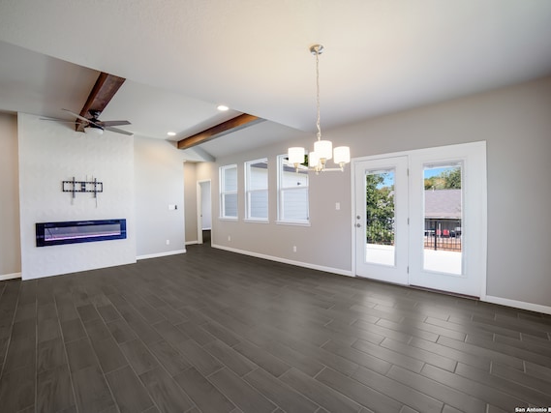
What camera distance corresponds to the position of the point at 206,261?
19.0ft

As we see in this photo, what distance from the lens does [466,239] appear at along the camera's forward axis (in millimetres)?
3159

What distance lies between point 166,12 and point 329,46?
4.23ft

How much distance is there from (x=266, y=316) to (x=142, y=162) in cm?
519

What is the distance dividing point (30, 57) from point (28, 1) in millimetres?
1497

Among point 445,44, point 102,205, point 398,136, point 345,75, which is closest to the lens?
point 445,44

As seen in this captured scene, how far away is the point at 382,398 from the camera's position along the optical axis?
1618 millimetres

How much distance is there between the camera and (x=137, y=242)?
244 inches

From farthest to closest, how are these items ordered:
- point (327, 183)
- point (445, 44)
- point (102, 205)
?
point (102, 205)
point (327, 183)
point (445, 44)

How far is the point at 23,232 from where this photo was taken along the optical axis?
15.5 feet

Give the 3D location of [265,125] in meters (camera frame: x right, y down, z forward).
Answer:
(-0.18, -1.66, 5.11)

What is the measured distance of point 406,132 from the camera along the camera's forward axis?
3.65 m

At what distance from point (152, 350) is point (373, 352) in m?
1.97

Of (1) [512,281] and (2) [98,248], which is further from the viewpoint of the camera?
(2) [98,248]

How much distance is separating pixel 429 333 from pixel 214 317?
2301 mm

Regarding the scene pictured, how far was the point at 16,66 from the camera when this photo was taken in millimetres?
2998

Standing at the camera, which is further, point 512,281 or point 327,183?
point 327,183

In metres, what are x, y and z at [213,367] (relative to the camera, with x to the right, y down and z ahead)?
(-0.49, 1.29, 2.03)

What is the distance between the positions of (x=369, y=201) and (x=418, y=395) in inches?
115

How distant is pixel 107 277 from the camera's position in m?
4.78

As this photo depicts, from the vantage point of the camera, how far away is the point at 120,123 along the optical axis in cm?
401

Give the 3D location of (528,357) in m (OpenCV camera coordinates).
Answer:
(2.11, 1.26, 1.96)
